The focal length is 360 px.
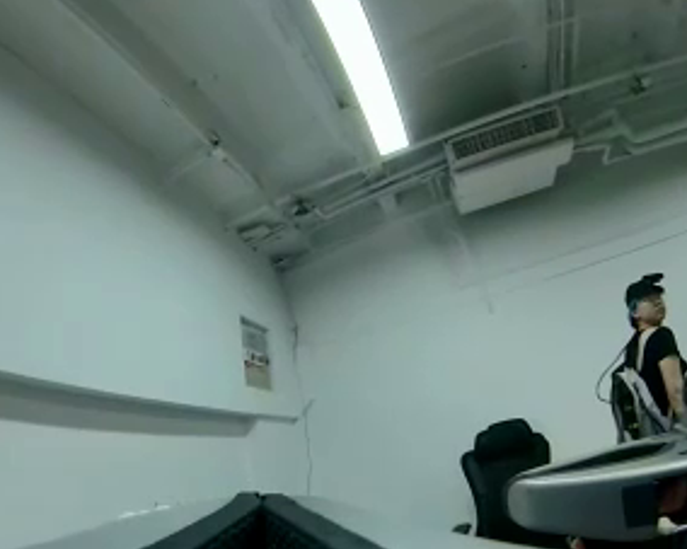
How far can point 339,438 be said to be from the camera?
9.675ft

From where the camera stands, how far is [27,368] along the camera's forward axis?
990 millimetres

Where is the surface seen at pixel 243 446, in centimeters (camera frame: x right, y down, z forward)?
(-69.3, 125.0, 238.3)

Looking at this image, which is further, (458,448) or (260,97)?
(458,448)

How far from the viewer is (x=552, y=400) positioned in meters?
2.67

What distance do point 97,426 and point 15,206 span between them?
1075 millimetres

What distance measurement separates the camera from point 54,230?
4.269 ft

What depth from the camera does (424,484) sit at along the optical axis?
8.684ft

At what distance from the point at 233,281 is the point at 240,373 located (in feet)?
2.43

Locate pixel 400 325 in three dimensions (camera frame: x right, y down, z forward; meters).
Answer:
(0.502, 0.437, 3.211)

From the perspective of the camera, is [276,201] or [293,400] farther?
[293,400]

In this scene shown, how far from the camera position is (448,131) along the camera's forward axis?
2.50 m

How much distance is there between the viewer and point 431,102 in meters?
2.77

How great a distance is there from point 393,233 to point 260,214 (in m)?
1.33

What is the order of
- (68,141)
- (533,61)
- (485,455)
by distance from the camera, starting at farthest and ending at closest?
(533,61) → (485,455) → (68,141)

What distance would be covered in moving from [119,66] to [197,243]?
4.093 ft

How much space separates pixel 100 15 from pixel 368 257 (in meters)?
2.82

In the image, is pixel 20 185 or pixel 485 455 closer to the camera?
pixel 20 185

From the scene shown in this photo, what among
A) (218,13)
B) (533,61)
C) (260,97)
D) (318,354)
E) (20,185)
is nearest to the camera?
(20,185)

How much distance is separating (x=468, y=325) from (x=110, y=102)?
3.06 meters

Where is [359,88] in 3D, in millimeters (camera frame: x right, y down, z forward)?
(109, -981, 1871)

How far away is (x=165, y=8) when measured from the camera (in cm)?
160.9

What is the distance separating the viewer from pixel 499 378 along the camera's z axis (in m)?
2.84
